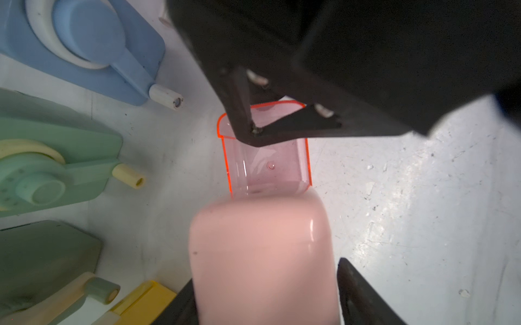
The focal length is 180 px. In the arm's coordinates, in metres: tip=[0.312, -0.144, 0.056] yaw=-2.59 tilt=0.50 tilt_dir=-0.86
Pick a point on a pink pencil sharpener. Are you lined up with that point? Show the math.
Pink pencil sharpener: at (262, 259)
Going straight down, the gripper lands at: (274, 237)
Gap right in the picture ≈ 0.002 m
Gap up in the picture ≈ 0.022 m, ignoring height (the point only appears below the landing spot because of the viewpoint)
Picture right, in the arm's axes = (cos(yaw), sin(yaw)) = (cos(-2.59), sin(-2.59)) = (-0.852, -0.524)
Picture up, in the arm's axes = (-sin(yaw), cos(yaw)) = (0.524, -0.852)
Move = gap right * picture right + gap up * picture up = 0.002 * (-0.852, -0.524) + 0.022 * (0.524, -0.852) = (0.010, -0.020) m
New position = tip + move = (0.312, -0.144) + (0.010, -0.020) = (0.322, -0.164) m
Length of the move = sqrt(0.010^2 + (-0.020)^2) = 0.022 m
Lined up (within 0.02 m)? 0.022 >= 0.02, so no
